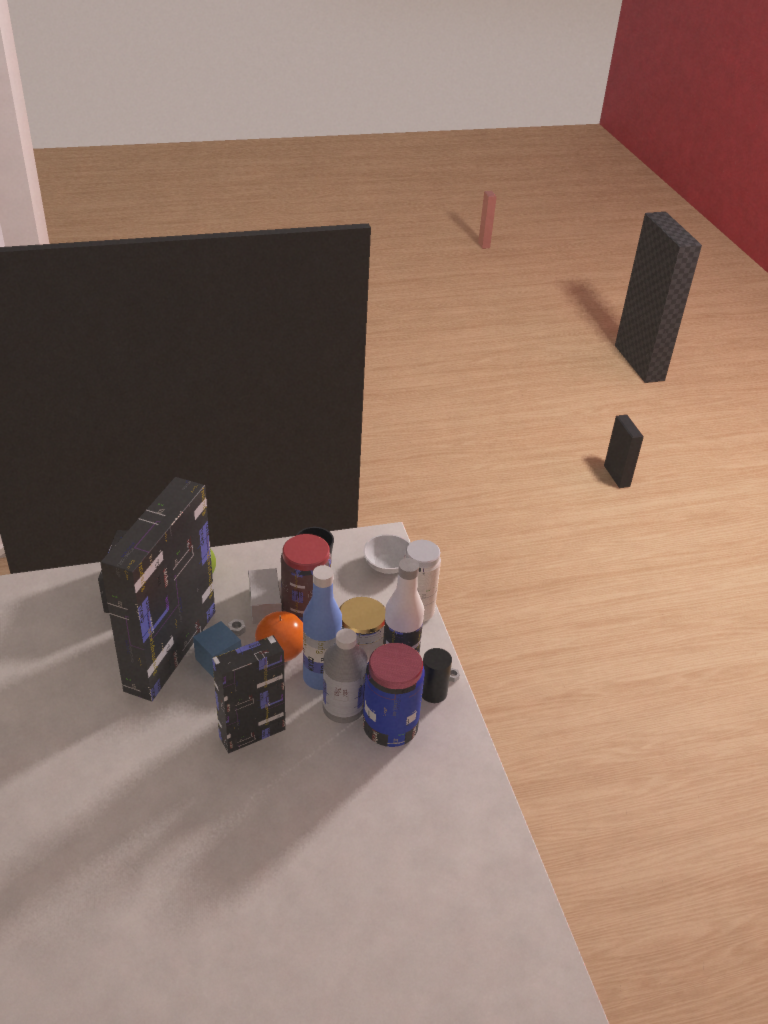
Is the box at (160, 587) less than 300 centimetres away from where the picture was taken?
yes
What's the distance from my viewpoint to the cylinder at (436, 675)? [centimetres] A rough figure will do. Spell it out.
one hundred fifty-seven centimetres
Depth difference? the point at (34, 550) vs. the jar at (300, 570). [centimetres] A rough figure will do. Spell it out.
fifty-eight centimetres
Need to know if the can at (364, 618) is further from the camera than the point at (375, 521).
no
